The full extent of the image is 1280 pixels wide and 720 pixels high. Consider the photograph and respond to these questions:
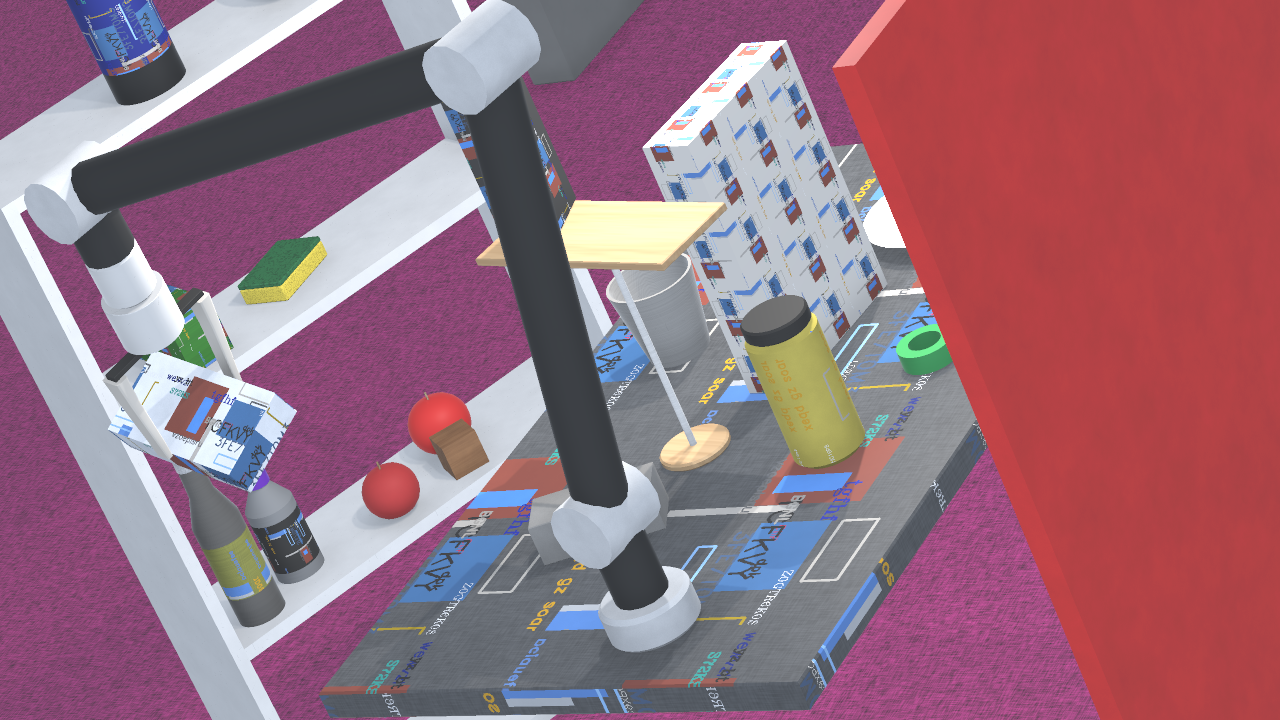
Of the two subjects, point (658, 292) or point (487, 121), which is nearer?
point (487, 121)

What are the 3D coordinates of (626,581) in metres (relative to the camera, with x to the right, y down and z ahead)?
(-0.012, 0.189, 3.785)

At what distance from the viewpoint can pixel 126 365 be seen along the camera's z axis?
4.004 metres

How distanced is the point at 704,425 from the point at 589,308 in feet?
4.402

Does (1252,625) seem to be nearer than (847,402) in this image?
Yes

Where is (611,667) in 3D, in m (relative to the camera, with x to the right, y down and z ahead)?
(-0.024, 0.264, 3.803)

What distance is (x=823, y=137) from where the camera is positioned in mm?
4135

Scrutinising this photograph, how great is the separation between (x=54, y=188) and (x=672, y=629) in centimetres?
66.5

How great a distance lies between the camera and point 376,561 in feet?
17.439

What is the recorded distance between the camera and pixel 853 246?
417.0cm

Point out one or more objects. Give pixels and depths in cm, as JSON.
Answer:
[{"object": "box", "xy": [767, 197], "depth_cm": 406.8}, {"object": "cup", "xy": [665, 311], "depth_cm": 419.8}]

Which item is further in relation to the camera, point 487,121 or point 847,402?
point 847,402

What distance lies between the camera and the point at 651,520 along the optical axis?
379.0 cm

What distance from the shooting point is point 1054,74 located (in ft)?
11.404

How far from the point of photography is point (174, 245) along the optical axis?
7232 millimetres

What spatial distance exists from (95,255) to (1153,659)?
40.52 inches

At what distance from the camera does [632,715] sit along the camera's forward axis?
17.830 ft

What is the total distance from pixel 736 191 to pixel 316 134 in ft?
1.719
